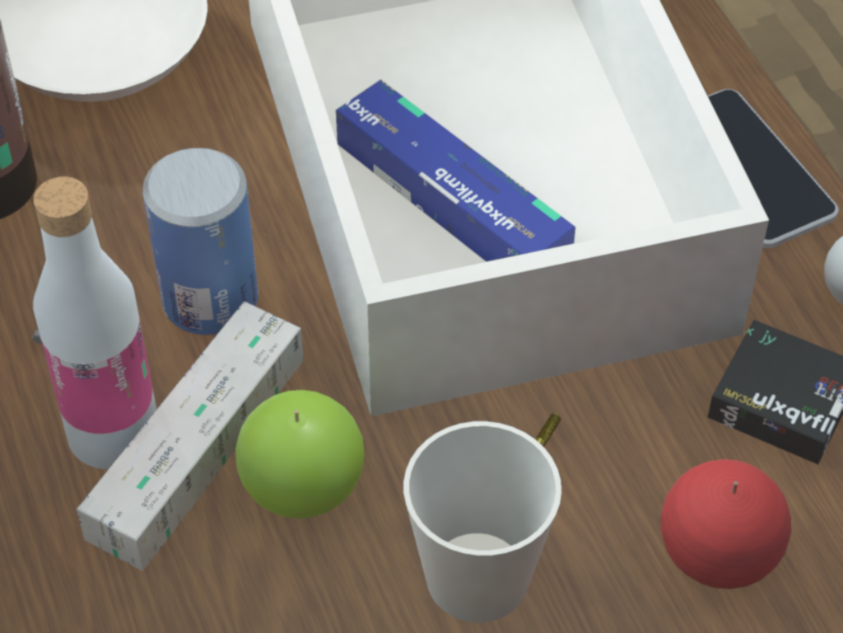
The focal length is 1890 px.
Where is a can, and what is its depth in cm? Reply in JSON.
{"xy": [201, 238], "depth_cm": 119.6}
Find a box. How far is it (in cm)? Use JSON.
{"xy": [446, 177], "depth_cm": 131.4}
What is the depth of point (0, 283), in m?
1.308
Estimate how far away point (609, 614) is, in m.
1.153
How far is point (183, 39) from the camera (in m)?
1.425
